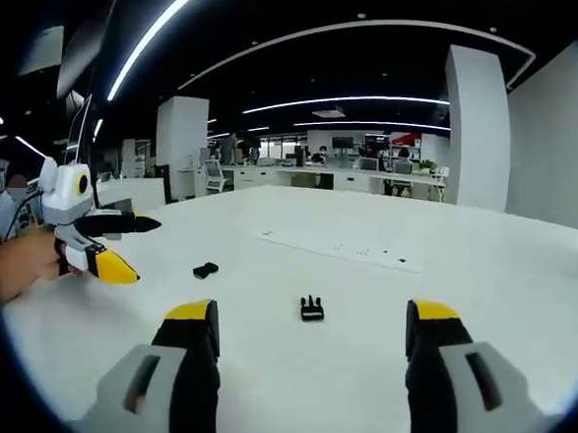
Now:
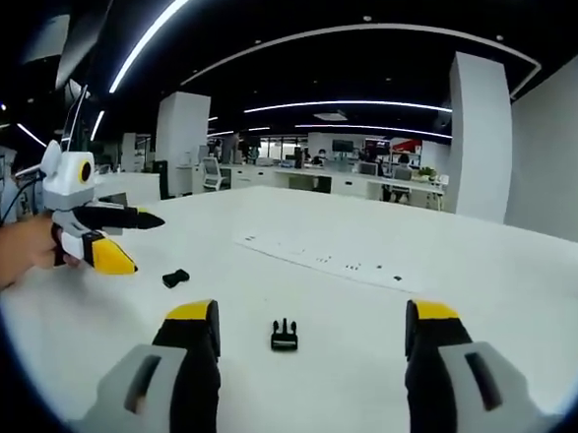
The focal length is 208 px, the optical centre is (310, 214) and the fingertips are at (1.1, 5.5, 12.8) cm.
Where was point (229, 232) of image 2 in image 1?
[241, 229]
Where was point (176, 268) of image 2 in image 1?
[204, 262]
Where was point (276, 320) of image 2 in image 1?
[302, 297]
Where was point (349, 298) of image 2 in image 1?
[361, 278]
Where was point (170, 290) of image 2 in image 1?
[202, 281]
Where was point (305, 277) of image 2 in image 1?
[321, 262]
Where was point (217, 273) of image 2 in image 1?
[240, 265]
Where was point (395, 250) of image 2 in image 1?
[398, 239]
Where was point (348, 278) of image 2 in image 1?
[358, 261]
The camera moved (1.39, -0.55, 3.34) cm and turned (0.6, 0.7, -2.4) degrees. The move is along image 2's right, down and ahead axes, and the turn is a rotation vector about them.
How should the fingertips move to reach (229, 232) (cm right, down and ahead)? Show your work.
In image 1: (241, 229)
Lens distortion: small
Without the rotation = (241, 229) rotated by (-0.6, -0.7, 2.4) degrees = (237, 228)
Shift in x = 237 - 229 = 8 px, too small to triangulate
Depth ≈ 34.4 cm
Right of the camera ≈ -14.1 cm
Down from the camera ≈ 3.2 cm
Offset = (right, down, depth) - fingertips = (-14.1, 3.2, 34.4) - (1.1, 5.5, 12.8) = (-15.2, -2.3, 21.6) cm
Between the fingers? no
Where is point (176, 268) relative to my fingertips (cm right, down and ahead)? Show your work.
In image 1: (204, 262)
Lens distortion: too large to triangulate
Depth ≈ 21.0 cm
Right of the camera ≈ -16.4 cm
Down from the camera ≈ 6.5 cm
Offset = (right, down, depth) - fingertips = (-16.4, 6.5, 21.0) - (1.1, 5.5, 12.8) = (-17.5, 1.0, 8.2) cm
Between the fingers? no
